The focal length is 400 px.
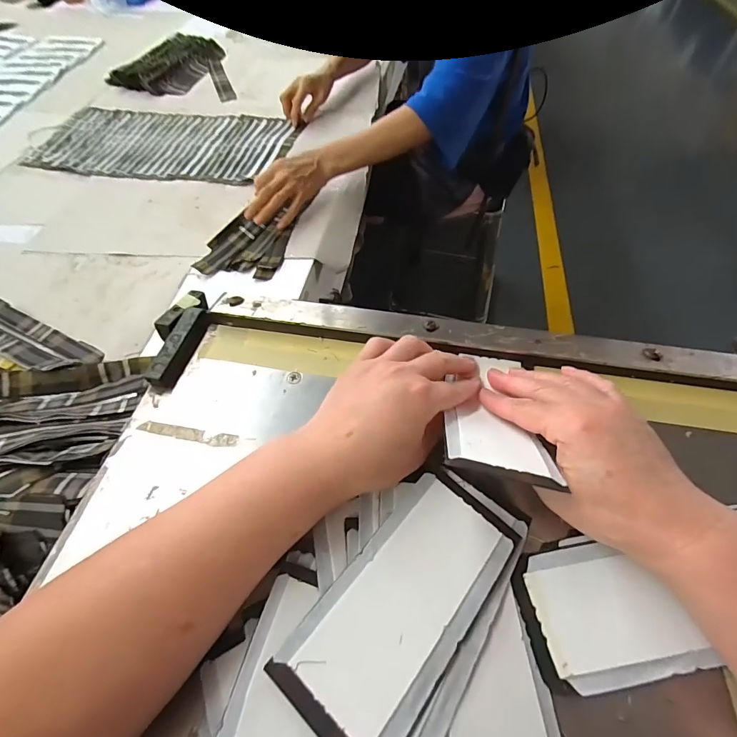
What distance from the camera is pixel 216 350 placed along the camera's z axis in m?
0.365

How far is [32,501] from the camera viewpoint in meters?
0.357

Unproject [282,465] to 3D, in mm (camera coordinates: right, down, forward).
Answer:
(-49, 56, 232)

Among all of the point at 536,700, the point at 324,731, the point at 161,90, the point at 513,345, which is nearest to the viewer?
the point at 324,731

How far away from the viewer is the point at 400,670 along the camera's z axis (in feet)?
0.668

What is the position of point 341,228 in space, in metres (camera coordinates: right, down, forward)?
(-0.045, -0.229, 0.660)

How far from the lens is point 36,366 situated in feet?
1.635

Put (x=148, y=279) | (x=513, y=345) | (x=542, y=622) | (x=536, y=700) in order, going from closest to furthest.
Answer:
(x=536, y=700)
(x=542, y=622)
(x=513, y=345)
(x=148, y=279)

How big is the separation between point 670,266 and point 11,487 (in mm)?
2115

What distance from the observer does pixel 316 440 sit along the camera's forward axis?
0.242 metres

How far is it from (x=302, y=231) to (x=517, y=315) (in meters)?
1.103

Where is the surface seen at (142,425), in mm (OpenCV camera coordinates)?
(-178, 45, 319)

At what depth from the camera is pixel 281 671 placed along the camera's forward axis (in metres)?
0.202

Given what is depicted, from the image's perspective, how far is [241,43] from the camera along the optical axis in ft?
3.984

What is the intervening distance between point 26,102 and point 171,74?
1.229 feet

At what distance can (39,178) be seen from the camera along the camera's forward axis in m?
0.816

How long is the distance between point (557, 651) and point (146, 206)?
853 mm

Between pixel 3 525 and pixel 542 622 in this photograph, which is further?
pixel 3 525

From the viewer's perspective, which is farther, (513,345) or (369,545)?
(513,345)

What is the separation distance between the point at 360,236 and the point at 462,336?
3.587ft

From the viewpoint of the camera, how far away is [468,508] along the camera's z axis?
259 mm

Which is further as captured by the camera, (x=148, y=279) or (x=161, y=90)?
(x=161, y=90)

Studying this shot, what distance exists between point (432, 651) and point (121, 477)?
241 millimetres
